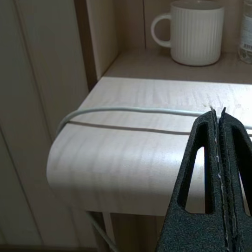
[request] Now find how far the point at x=244, y=67 is from the point at x=236, y=68. (in centimeters) Number only.
[reply] 1.3
[request] Does the point at x=244, y=67 lie beyond 110 cm of the camera?
[reply] no
[request] Between the point at x=184, y=121 and the point at x=153, y=63, which is nearer the lens?
[reply] point at x=184, y=121
[request] the camera and the point at x=82, y=39 more than 18 cm apart?
[reply] yes
[request] I'd like the distance from the camera to the point at x=173, y=33. (in centimeters) Number only.
[reply] 46.5
[request] At what distance from the camera does the point at x=119, y=7 appear? (in centimeters) Number only.
[reply] 51.8
